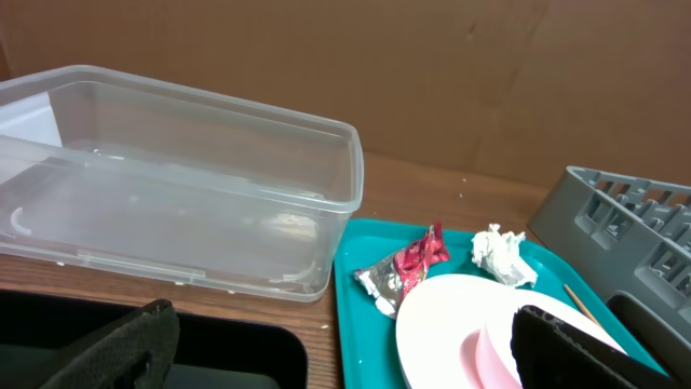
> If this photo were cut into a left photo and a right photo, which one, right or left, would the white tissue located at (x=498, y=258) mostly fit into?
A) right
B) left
A
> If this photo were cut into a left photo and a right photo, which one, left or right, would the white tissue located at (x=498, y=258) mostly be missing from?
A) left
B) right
A
